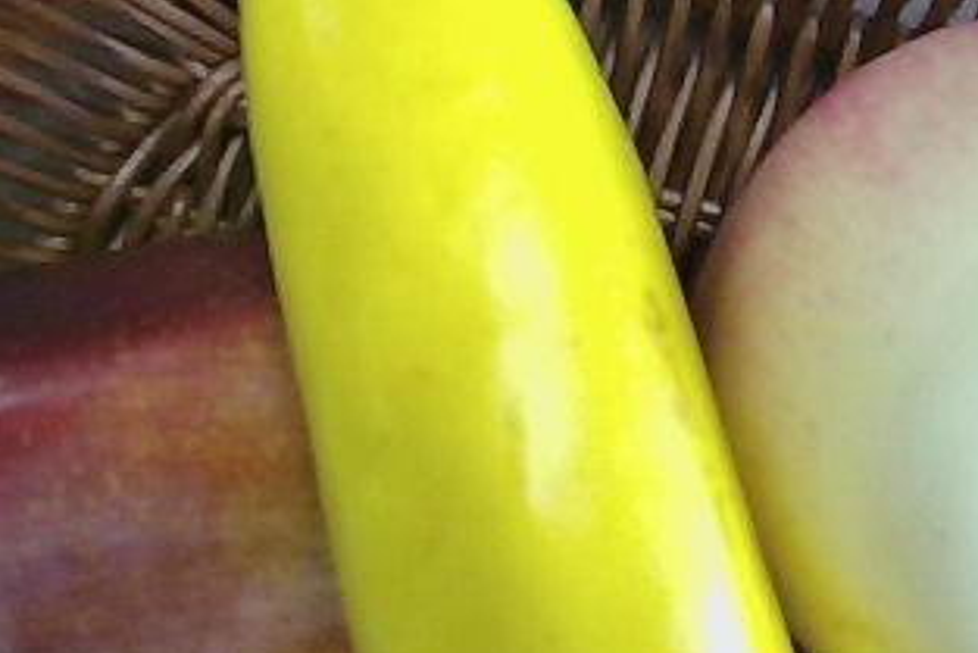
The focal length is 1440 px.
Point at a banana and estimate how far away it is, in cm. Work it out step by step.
Position in the image: (573, 645)
Edge pixels: (310, 419), (688, 320)
Size in pixels = sqrt((688 - 310)^2 + (419 - 320)^2) = 391 px
Physical size: about 3.8 cm
Distance = focal length * physical size / size in pixels = 1440 * 3.8 / 391 = 14.0 cm
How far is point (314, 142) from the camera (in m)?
0.14
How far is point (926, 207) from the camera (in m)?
0.14
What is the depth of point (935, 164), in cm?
13.9
